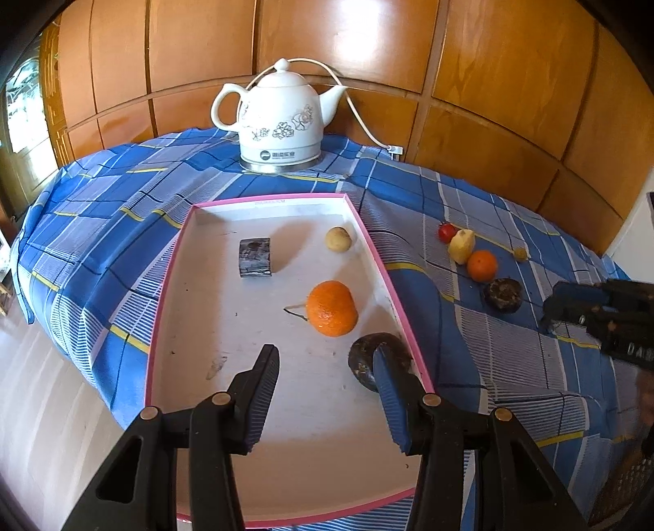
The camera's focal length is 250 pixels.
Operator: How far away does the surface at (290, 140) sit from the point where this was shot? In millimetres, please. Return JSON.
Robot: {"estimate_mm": 344}
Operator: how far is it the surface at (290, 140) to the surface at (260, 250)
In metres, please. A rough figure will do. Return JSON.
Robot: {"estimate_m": 0.24}
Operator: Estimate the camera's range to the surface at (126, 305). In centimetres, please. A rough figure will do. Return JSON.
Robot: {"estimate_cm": 19}
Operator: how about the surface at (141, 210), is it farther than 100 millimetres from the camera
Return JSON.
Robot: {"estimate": true}
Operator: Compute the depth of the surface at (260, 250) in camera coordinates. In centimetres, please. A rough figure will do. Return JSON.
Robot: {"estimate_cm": 21}
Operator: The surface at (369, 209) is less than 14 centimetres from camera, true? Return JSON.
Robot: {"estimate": false}
